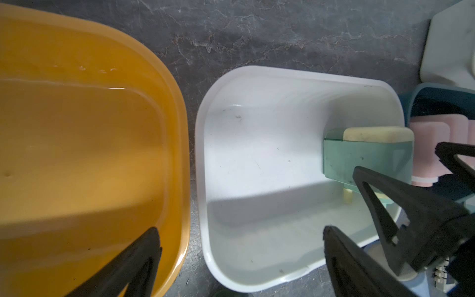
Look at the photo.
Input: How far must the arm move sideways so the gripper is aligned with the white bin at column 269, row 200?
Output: Right: 0.037m.
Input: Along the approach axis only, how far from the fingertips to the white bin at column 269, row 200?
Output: ~0.090m.
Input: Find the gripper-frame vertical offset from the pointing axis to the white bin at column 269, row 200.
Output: Down: 0.061m.
